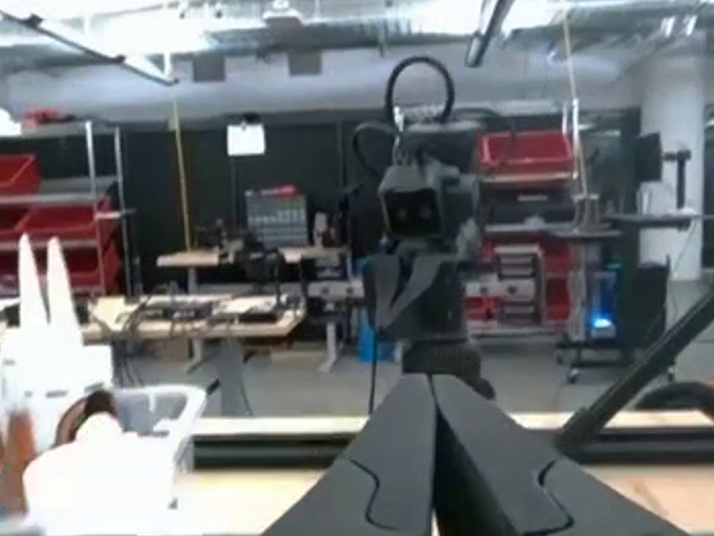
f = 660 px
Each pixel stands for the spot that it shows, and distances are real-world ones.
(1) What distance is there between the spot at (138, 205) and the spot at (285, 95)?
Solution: It comes to 150.3 centimeters.
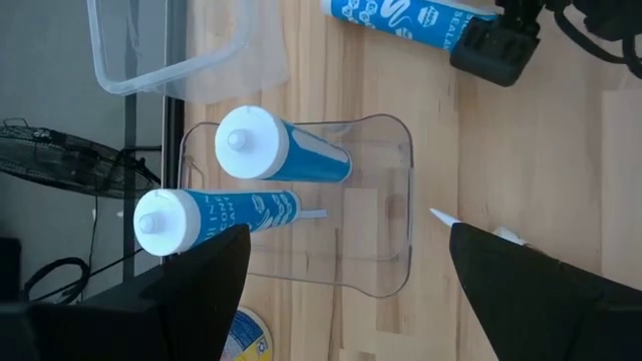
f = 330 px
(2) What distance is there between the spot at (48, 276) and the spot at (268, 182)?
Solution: It comes to 189.0 centimeters.
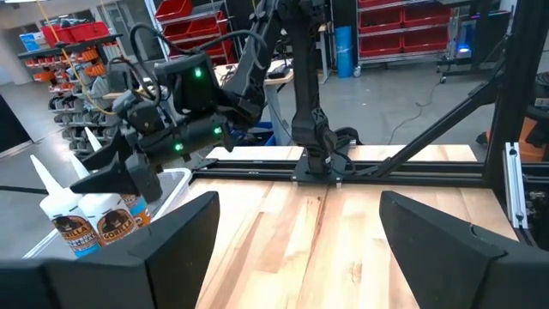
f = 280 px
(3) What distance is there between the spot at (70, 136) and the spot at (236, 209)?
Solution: It comes to 336.2 centimeters.
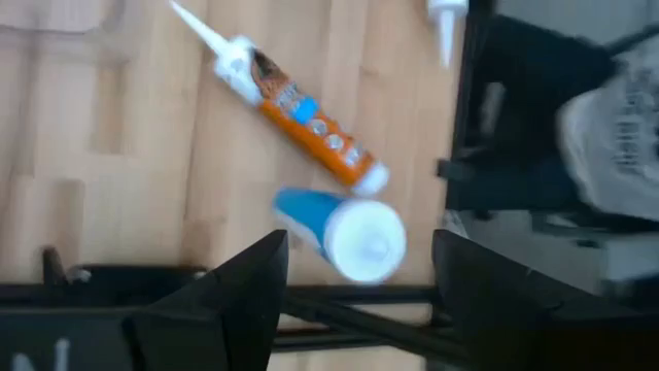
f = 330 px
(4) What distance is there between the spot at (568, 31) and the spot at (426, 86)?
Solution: It comes to 27.8 centimeters.
